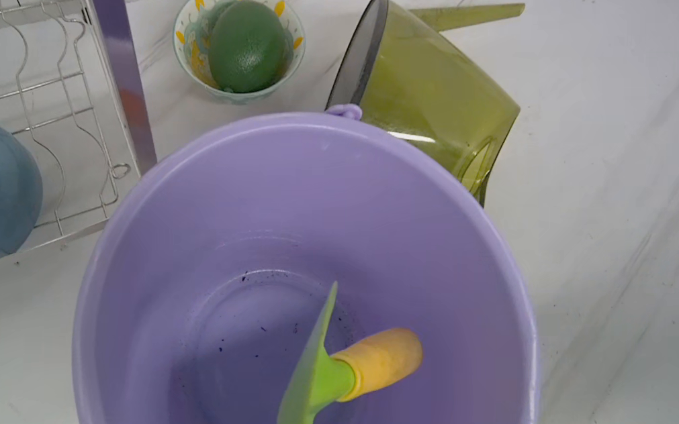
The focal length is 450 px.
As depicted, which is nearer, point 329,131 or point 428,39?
point 329,131

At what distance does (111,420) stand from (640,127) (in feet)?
1.950

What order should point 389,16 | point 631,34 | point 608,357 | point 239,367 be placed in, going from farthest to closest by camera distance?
point 631,34
point 608,357
point 389,16
point 239,367

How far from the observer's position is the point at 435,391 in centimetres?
26.7

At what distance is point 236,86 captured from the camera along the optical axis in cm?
38.1

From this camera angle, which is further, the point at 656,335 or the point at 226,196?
the point at 656,335

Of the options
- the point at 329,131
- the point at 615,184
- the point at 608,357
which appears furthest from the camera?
the point at 615,184

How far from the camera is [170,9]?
1.462ft

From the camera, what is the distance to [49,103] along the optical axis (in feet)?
1.214

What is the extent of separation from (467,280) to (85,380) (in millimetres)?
188

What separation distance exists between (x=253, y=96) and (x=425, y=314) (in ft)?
0.715

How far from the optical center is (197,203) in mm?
247

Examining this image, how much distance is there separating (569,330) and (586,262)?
69 mm

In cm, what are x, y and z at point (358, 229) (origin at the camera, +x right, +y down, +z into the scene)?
(0.9, 1.1, 29.5)

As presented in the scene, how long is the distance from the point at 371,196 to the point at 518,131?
0.304m

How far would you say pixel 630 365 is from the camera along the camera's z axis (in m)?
0.452

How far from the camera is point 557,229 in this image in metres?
0.483

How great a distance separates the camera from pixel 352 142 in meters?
0.241

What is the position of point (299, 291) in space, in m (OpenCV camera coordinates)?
(-0.035, 0.063, 0.376)

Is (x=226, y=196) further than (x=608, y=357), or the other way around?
(x=608, y=357)

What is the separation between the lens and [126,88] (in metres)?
0.198

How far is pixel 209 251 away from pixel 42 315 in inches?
5.81

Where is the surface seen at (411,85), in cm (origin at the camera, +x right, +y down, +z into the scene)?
(5.1, -9.0, 36.4)
